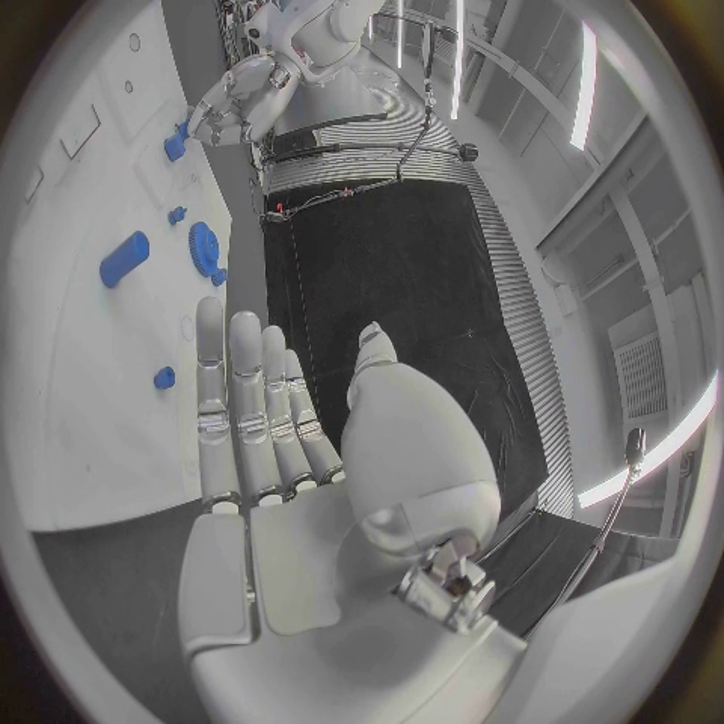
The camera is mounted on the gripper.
please estimate depth for the spot at <512, 272> -> The photo places the spot at <512, 272> at a depth of 126.1 cm.
Tell me how far into the scene the spot at <503, 193> sits, measured from the camera. -> Seen from the camera, the spot at <503, 193> lies at a depth of 150.7 cm.
Taking 80 cm as the threshold, is the spot at <441, 239> beyond it from the camera? -> Yes
What's the length of the vector from the spot at <456, 273> to the spot at <512, 272>? -> The spot at <456, 273> and the spot at <512, 272> are 64.5 cm apart.
How much distance separates the camera from the spot at <222, 263>? -> The spot at <222, 263> has a depth from the camera of 29.4 cm.
From the camera's point of view, which is nearer: the spot at <456, 273> or the spot at <261, 181>? -> Of the spot at <456, 273> and the spot at <261, 181>, the shallower in depth is the spot at <261, 181>.
What's the camera's distance to the spot at <204, 202>? -> The photo places the spot at <204, 202> at a depth of 22.4 cm.
